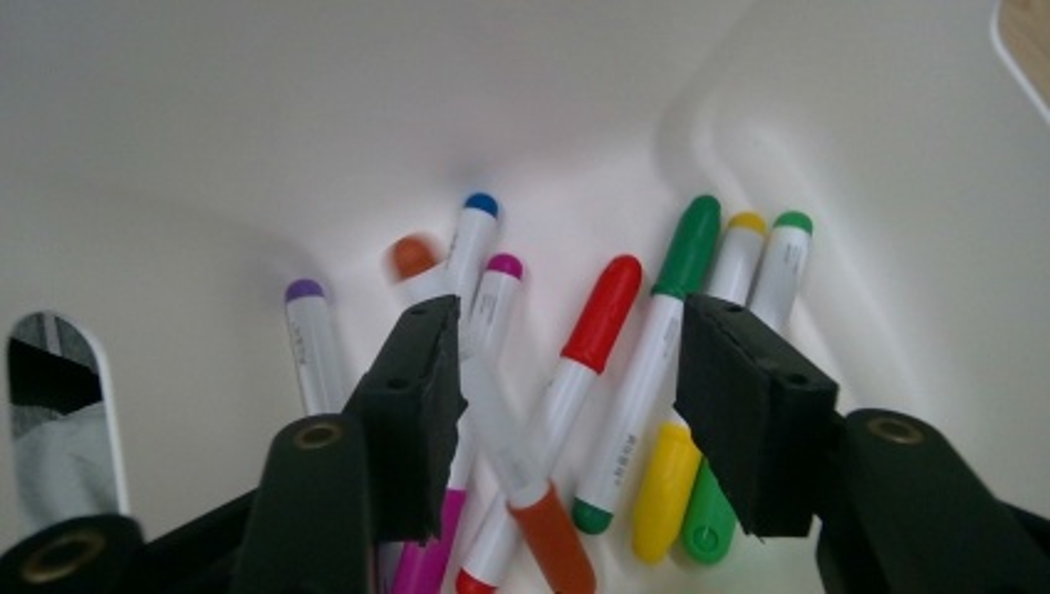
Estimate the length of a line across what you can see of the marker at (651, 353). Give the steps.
Actual size ≈ 13.7 cm
Edge pixels: (585, 529), (710, 198)
Size in pixels = √((710 − 585)² + (529 − 198)²) = 354 px
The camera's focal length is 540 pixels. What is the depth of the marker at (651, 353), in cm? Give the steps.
Distance from the camera = focal length × actual size ÷ size in pixels = 540 × 13.7 ÷ 354 = 20.9 cm
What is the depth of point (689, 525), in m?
0.191
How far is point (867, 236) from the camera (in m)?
0.202
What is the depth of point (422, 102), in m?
0.170
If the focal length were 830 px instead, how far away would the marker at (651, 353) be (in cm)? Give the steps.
Distance from the camera = focal length × actual size ÷ size in pixels = 830 × 13.7 ÷ 354 = 32.1 cm
